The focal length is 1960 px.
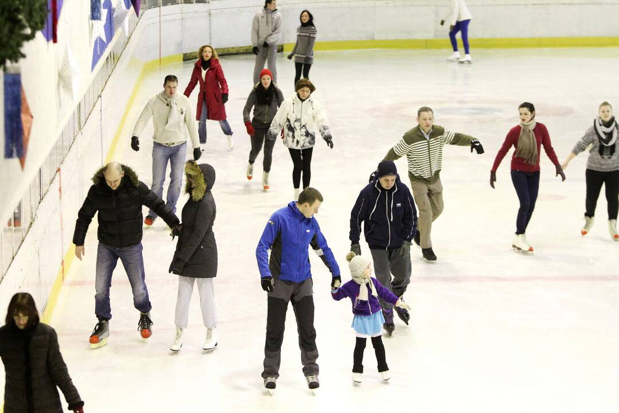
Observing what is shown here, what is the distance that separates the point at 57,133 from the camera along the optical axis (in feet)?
40.3

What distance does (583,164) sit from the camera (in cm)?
2639

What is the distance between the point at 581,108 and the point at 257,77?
580 cm

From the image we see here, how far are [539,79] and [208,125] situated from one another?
1074 cm

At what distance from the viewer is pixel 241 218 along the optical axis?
830 inches

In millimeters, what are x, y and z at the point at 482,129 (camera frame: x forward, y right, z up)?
(30234, 2673, 1179)

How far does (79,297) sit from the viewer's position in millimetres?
16141

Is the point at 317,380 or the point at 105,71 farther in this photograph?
the point at 105,71

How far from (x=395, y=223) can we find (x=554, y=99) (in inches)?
836

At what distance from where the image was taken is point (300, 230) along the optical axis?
12.7 metres

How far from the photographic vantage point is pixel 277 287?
12.8 m

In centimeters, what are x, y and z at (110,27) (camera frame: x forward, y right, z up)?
(2228, -226, 203)

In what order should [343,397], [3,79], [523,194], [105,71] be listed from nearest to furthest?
[3,79] → [343,397] → [523,194] → [105,71]

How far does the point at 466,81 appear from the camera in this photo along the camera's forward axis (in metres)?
39.9

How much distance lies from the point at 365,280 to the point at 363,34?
123ft

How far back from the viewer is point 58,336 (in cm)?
1455

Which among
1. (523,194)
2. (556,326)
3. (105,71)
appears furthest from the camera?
(105,71)

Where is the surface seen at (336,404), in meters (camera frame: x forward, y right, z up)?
(12.46, 0.17, -1.25)

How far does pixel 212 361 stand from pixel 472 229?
23.7 ft

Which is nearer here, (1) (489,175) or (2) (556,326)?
(2) (556,326)

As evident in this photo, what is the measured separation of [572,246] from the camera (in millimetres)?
19328

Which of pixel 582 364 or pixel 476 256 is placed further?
pixel 476 256

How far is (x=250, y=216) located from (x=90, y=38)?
16.5 ft
